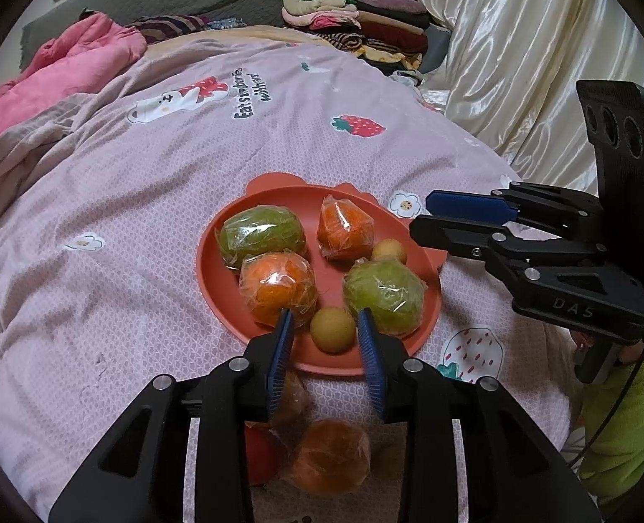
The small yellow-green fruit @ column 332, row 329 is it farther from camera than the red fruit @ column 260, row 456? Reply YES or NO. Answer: YES
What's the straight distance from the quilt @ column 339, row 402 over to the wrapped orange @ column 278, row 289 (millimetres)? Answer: Roughly 71 mm.
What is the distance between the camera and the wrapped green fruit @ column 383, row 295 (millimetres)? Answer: It's roughly 129 mm from the lens.
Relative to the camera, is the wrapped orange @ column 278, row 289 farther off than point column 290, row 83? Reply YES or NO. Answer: NO
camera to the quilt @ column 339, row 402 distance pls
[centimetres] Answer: Around 12.7 cm.
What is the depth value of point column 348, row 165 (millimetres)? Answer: About 233 mm from the camera.
